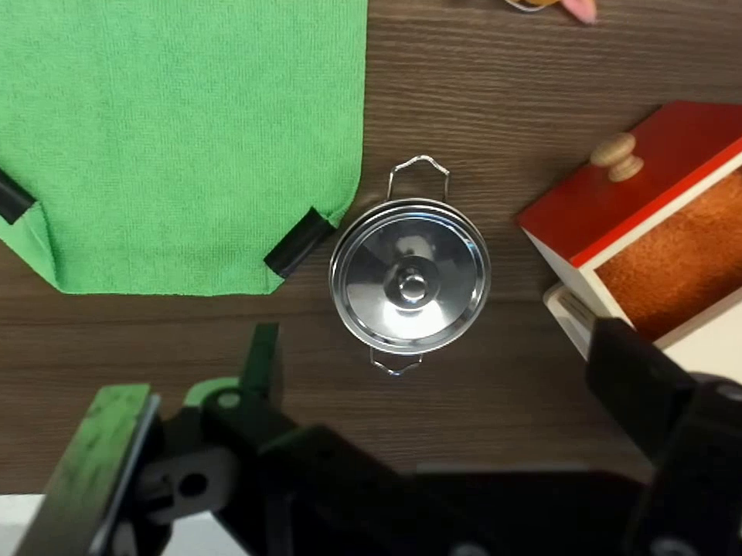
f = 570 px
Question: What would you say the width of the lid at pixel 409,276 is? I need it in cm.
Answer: It measures about 10.0 cm.

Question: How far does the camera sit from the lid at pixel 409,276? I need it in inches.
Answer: Somewhere near 14.4 in.

